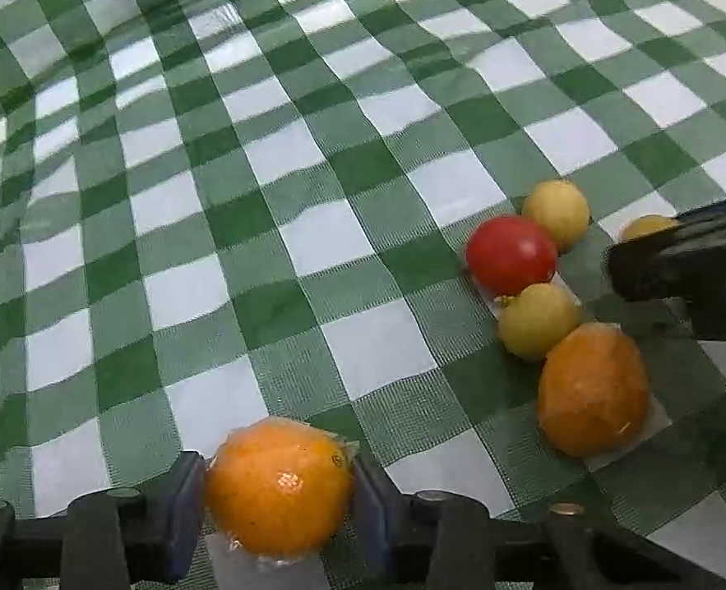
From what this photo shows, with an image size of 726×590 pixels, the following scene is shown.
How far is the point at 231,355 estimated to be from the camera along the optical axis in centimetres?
22.5

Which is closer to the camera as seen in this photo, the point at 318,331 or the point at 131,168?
the point at 318,331

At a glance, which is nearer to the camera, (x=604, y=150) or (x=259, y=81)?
(x=604, y=150)

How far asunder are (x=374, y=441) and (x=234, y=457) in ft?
0.204

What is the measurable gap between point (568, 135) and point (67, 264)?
248 millimetres

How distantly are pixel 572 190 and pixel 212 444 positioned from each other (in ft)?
0.557

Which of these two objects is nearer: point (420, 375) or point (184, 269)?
point (420, 375)

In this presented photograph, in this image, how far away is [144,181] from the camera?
29.9cm

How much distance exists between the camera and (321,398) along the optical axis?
0.692 feet

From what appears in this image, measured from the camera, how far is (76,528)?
0.272 ft

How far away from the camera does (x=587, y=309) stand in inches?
8.70

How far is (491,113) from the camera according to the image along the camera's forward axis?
285 millimetres

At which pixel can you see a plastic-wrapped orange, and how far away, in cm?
(279, 486), 14.3 cm

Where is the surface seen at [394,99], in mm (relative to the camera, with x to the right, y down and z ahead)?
(18, -100, 302)

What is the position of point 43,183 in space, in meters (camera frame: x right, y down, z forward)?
(-0.185, -0.067, 0.319)

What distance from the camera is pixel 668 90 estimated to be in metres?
0.275

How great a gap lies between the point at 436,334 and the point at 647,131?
0.150 metres

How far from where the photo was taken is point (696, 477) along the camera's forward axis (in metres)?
0.170
